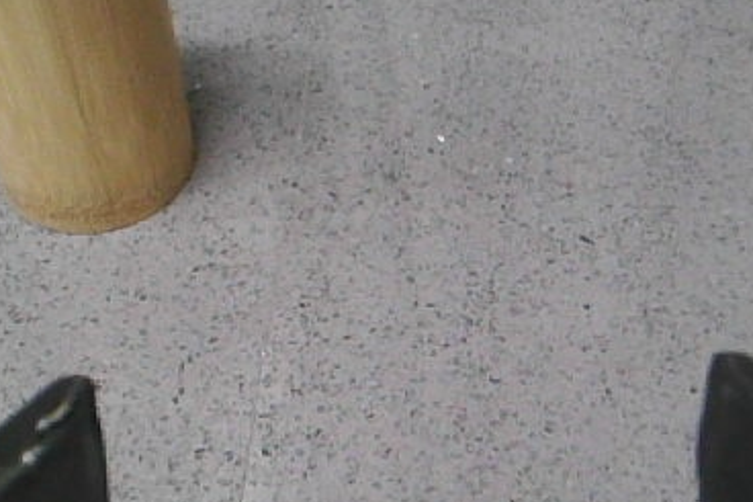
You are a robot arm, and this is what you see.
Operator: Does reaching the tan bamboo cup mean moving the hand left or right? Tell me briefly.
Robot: Should be left.
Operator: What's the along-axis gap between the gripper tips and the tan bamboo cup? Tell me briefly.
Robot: It's 0.221 m.
